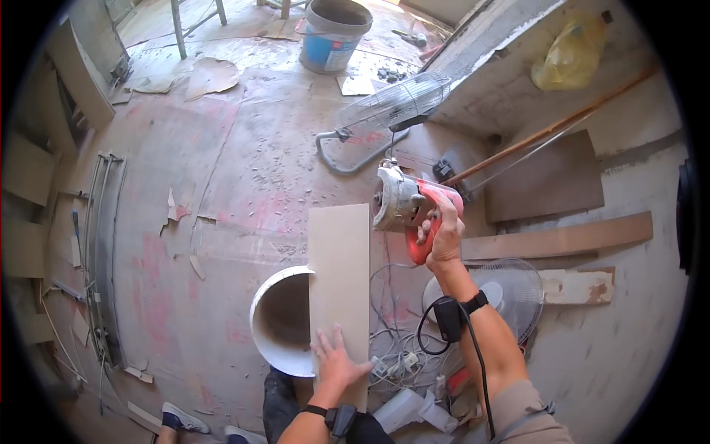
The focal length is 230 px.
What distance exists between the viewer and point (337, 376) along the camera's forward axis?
0.39 m

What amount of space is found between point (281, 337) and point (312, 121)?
87.4cm

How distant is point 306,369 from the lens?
20.36 inches

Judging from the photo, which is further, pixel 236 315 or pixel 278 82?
pixel 278 82

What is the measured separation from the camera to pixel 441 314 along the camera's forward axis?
29.6 centimetres

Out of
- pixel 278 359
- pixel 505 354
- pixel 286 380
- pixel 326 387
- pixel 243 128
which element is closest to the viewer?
pixel 505 354

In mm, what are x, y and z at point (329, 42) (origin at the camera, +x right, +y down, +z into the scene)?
(-77, -771, 784)

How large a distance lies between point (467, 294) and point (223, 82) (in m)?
1.21

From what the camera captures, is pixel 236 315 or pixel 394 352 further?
pixel 394 352

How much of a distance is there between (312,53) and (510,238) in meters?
1.28

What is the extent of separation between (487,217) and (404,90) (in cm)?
86.7

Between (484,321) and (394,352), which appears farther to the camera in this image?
(394,352)

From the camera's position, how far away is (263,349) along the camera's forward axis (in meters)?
0.52

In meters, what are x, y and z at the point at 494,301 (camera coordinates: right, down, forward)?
(0.511, 0.290, 0.630)

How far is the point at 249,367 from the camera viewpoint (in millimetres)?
717

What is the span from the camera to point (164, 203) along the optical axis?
68.7cm

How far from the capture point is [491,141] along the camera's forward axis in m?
1.21

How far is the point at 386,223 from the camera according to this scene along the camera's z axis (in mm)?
437

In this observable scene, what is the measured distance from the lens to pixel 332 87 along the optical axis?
996 mm

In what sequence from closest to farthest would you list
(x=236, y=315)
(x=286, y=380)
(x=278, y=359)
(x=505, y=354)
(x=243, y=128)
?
(x=505, y=354) < (x=278, y=359) < (x=286, y=380) < (x=236, y=315) < (x=243, y=128)

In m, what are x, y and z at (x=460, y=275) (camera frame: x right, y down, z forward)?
(0.179, 0.091, 0.322)

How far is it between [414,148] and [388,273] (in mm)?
636

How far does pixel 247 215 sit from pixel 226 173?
0.648ft
